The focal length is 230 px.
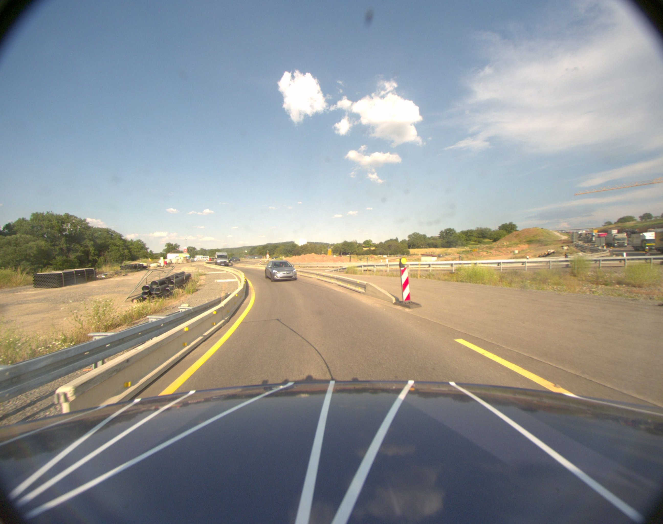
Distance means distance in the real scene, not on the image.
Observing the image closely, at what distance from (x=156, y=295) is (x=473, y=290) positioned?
571 inches

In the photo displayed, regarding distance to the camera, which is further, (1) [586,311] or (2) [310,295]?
(2) [310,295]

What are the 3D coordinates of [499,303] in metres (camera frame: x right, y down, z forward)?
(5.24, 1.22, 7.34)

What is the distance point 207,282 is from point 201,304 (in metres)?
8.12

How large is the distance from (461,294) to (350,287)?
4695mm

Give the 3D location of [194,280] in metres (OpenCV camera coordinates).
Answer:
(-10.73, 1.27, 18.09)

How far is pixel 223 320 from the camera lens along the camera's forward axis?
6447 millimetres

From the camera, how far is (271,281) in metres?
16.1

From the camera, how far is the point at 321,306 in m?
8.35

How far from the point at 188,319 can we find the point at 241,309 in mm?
2692

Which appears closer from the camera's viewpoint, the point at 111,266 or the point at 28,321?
the point at 28,321

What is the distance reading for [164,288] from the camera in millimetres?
12234

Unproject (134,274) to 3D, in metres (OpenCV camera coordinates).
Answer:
(-23.76, 1.23, 27.85)

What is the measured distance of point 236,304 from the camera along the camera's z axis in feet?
28.2

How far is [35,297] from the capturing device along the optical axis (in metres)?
13.3

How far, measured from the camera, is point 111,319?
656 cm

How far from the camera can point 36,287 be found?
57.3 feet

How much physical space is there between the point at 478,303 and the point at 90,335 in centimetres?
1124

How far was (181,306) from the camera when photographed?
9.54 m

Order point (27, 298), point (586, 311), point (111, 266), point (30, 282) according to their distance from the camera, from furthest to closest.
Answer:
1. point (111, 266)
2. point (30, 282)
3. point (27, 298)
4. point (586, 311)

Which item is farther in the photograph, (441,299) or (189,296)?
(189,296)

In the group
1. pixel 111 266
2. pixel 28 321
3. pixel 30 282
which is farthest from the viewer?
pixel 111 266

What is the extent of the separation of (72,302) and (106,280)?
13.2 meters
